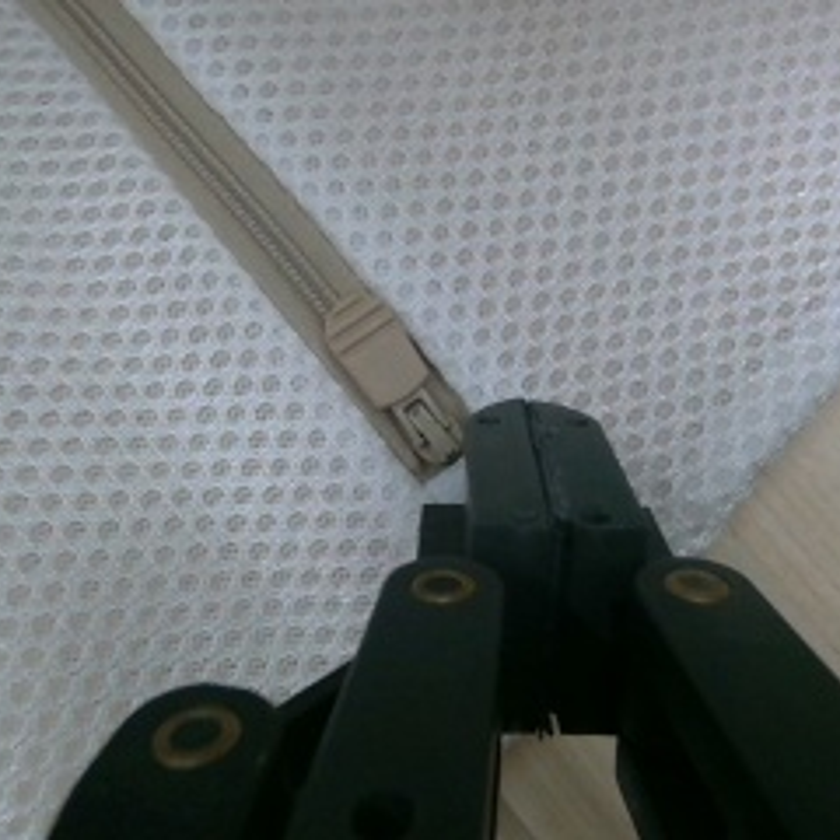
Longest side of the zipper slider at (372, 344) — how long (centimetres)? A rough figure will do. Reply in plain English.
Maybe 3cm.

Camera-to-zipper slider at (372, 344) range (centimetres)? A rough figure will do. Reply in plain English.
Roughly 10cm from the viewpoint.

